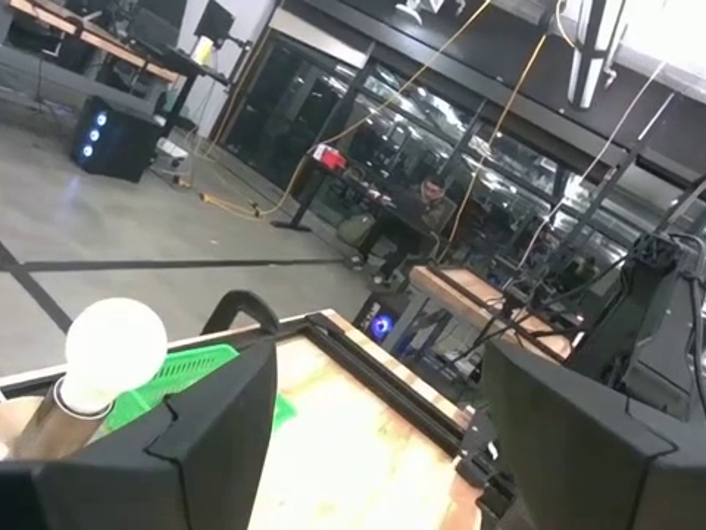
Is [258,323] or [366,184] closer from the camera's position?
[258,323]

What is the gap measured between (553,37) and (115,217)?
3.645 meters

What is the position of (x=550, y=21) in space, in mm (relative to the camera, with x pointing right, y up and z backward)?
(1635, 2013, -3964)

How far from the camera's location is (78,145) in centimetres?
334.8

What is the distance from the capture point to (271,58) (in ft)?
16.209

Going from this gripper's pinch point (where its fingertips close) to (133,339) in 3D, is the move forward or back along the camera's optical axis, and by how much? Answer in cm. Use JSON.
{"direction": "forward", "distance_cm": 18.0}

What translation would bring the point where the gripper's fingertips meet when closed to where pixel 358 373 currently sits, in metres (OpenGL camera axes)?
(0.000, -0.155, -0.663)

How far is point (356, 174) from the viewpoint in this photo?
450.3 cm

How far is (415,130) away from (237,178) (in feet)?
6.485

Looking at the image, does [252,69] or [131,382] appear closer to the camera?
[131,382]

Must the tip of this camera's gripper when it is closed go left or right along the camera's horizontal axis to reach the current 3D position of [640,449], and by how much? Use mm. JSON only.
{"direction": "right", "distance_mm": 29}

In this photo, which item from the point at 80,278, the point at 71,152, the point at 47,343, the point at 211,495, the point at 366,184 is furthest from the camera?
the point at 366,184

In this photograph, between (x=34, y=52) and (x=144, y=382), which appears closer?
(x=144, y=382)

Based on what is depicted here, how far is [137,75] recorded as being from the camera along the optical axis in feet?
11.639

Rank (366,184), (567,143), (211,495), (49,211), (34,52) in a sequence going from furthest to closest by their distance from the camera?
(366,184)
(567,143)
(34,52)
(49,211)
(211,495)

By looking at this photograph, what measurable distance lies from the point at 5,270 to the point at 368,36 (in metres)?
3.760

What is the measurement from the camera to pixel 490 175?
412.0 centimetres

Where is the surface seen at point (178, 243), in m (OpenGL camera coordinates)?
(-1.172, 0.143, -3.177)

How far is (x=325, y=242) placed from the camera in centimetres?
514.2

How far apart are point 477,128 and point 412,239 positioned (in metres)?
1.110

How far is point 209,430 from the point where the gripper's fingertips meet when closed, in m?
0.053

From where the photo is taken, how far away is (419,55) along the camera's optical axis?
435.7 centimetres

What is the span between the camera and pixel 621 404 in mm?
73

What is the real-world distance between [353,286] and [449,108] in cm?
183.9

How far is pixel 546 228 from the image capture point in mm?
3855

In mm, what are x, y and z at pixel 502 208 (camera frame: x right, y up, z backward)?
(1265, 479, -4071)

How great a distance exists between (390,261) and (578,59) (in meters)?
2.206
